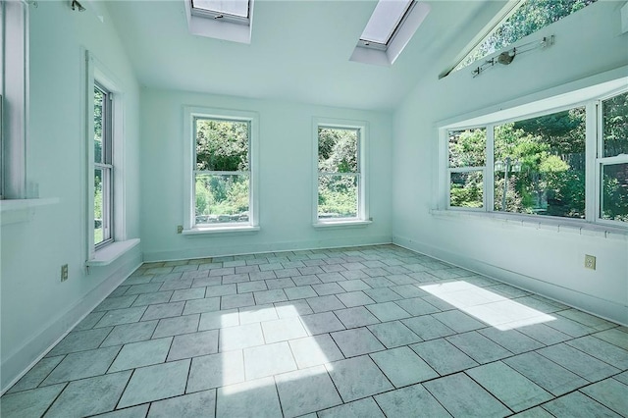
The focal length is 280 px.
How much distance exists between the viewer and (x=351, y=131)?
16.4 ft

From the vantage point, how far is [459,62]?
3.69 m

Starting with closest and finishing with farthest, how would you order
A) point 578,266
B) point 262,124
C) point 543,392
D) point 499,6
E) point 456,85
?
point 543,392
point 578,266
point 499,6
point 456,85
point 262,124

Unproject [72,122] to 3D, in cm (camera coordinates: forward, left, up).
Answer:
(214, 185, 67)

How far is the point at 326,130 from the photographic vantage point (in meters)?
4.82

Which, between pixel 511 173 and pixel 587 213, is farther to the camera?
pixel 511 173

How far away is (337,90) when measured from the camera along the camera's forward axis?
429 centimetres

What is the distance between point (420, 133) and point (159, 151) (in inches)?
153

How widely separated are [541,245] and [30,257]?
4.13 meters

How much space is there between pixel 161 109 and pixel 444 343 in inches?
168

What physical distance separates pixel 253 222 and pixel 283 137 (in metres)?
1.41

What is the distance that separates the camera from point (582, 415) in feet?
4.32

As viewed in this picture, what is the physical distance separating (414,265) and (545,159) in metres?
1.89

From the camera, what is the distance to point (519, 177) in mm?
3324

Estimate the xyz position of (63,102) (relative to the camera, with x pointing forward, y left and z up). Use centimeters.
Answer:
(202, 182, 77)

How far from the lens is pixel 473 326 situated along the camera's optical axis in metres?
2.15

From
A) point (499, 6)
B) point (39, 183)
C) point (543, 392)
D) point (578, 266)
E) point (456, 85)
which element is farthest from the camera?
point (456, 85)

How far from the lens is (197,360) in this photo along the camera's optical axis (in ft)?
5.65

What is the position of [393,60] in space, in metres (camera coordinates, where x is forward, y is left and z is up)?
(3.85, -1.10, 2.05)

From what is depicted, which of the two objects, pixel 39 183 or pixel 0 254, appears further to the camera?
pixel 39 183

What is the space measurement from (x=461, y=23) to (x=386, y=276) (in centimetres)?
315

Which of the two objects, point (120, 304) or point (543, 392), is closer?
point (543, 392)

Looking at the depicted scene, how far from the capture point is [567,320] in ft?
7.41
